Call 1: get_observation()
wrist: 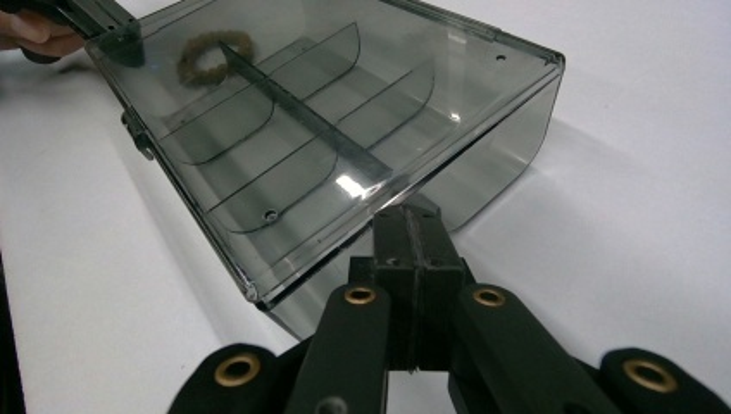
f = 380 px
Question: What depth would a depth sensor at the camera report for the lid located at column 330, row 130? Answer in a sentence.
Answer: In this image, the depth of the lid located at column 330, row 130 is roughly 170 mm.

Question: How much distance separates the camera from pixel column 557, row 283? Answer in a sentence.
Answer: The z-distance from the camera to pixel column 557, row 283 is 129 mm.

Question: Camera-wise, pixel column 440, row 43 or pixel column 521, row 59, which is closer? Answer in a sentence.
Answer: From the camera's viewpoint, the closer of pixel column 440, row 43 and pixel column 521, row 59 is pixel column 521, row 59.

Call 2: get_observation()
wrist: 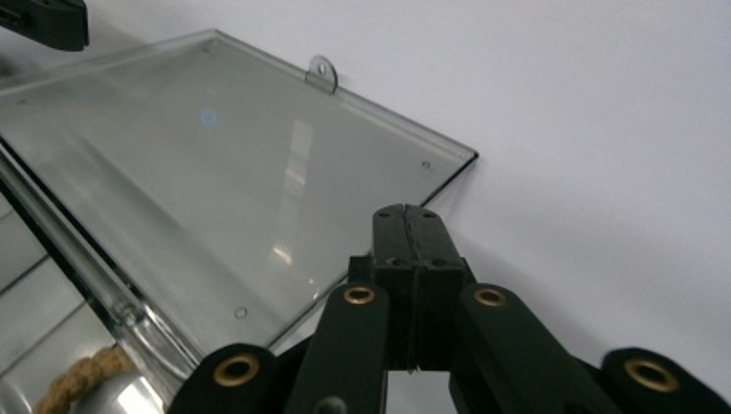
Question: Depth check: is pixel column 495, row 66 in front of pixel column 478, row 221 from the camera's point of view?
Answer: no

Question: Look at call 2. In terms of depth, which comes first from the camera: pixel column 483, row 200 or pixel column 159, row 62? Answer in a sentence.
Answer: Comparing pixel column 483, row 200 with pixel column 159, row 62, the nearer to the camera is pixel column 483, row 200.

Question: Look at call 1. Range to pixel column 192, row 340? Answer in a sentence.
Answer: The distance from the camera to pixel column 192, row 340 comes out to 143 mm.

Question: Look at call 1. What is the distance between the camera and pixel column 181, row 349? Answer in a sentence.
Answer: Pixel column 181, row 349 appears at a camera distance of 142 mm.

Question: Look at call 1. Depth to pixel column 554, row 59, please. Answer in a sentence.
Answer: The z-distance from the camera to pixel column 554, row 59 is 125 mm.

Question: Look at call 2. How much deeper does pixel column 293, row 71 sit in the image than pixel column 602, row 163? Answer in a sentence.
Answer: The depth offset of pixel column 293, row 71 relative to pixel column 602, row 163 is 58 mm.

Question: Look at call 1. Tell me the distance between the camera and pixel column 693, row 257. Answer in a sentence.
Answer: Measured from the camera, pixel column 693, row 257 is 125 mm away.

